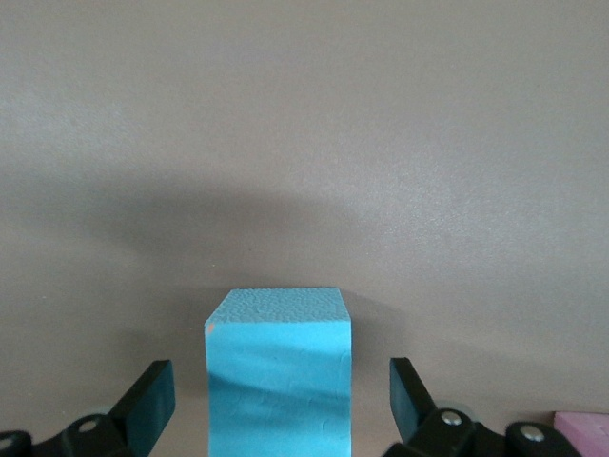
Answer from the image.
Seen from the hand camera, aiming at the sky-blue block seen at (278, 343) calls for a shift up.
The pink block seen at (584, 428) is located 17 cm from the end effector's fingertips.
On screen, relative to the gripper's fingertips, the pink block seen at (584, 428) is lower.
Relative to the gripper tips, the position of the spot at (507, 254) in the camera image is higher.
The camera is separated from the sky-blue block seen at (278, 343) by 14 cm.
